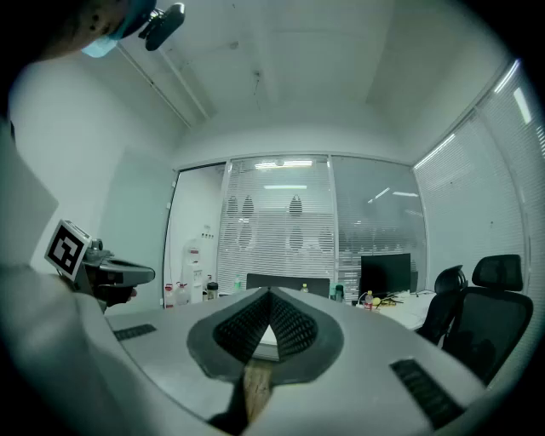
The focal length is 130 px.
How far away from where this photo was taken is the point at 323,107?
59.40 inches

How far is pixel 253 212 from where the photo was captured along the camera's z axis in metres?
1.39

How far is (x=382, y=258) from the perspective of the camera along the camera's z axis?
0.93 meters

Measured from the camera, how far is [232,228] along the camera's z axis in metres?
1.38

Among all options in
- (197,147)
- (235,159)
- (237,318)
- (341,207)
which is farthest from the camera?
(197,147)

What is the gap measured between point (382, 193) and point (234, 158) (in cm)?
182.9

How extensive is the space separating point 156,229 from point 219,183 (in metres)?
1.05

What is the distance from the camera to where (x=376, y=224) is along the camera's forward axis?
1137mm

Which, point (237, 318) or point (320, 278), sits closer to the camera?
point (237, 318)

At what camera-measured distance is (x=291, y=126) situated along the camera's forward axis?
1498mm

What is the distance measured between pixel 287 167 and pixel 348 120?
1.25 meters

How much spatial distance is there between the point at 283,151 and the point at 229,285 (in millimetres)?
1630

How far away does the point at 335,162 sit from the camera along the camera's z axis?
1335 millimetres

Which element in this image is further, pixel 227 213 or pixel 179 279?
pixel 179 279

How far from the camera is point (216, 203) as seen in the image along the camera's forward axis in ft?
4.98

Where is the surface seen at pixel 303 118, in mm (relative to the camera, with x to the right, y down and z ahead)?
(433, -1453, 1503)

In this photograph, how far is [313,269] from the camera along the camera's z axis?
116.4 centimetres

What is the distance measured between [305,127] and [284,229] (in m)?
1.39

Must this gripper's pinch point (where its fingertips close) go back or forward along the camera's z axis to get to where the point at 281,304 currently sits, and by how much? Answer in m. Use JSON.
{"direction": "back", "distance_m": 0.018}

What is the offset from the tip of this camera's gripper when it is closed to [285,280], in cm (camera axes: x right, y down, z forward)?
(12.5, 49.1, 101.5)

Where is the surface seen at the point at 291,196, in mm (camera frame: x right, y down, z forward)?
(202, -273, 1354)

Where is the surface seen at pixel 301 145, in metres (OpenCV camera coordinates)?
(0.355, -0.938, 1.418)

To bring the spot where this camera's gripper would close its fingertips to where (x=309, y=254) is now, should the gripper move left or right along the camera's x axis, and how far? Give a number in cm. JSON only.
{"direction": "right", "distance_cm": 36.4}

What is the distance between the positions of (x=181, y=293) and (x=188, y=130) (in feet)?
9.26

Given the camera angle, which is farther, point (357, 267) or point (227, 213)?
point (227, 213)

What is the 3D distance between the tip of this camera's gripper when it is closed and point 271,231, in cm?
121.2

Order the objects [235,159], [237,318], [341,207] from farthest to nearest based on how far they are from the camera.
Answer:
[235,159], [341,207], [237,318]
